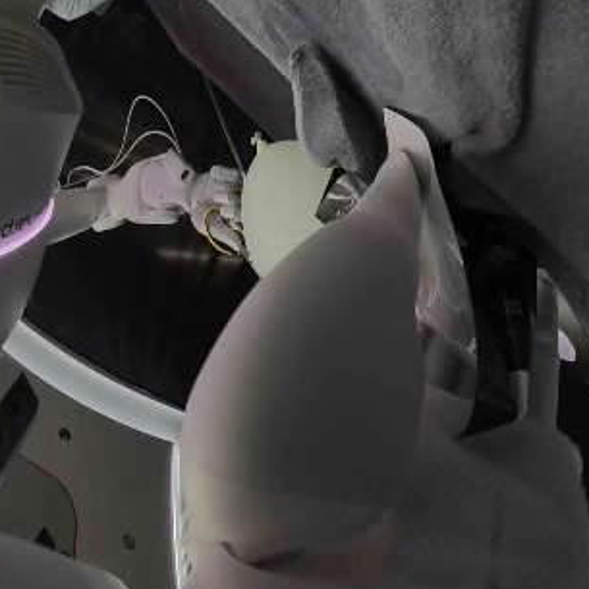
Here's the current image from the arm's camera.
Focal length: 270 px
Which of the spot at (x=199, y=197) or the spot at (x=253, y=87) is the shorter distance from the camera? the spot at (x=253, y=87)
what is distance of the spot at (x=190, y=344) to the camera 1.54 m
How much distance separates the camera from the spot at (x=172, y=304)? 1.43 m
